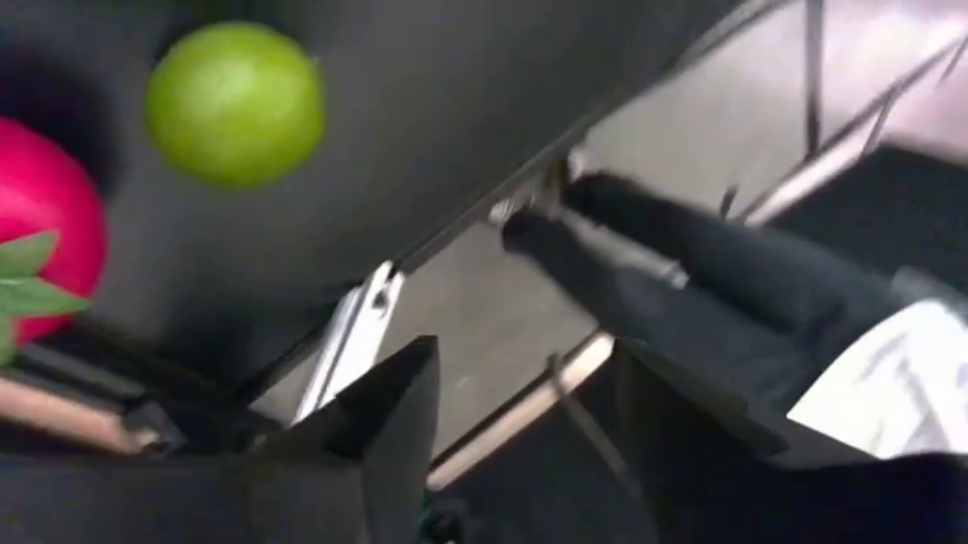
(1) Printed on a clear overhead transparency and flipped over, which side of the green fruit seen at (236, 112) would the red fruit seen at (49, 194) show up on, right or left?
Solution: right
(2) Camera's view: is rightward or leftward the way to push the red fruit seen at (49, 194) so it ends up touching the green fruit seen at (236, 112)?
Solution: rightward
